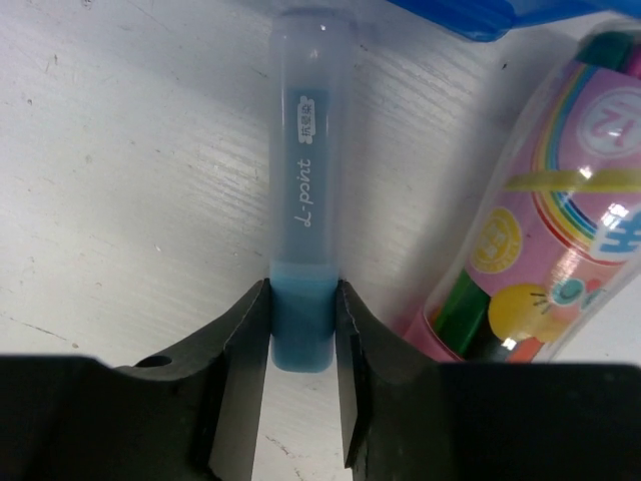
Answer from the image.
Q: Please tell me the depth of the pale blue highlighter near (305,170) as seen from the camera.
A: 12.1cm.
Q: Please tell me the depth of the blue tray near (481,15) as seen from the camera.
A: 10.2cm.
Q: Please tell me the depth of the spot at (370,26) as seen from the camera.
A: 11.4cm.
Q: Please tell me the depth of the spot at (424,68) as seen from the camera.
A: 11.8cm.
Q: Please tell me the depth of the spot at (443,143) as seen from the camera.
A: 12.7cm.
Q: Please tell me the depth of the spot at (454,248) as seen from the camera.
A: 14.2cm.
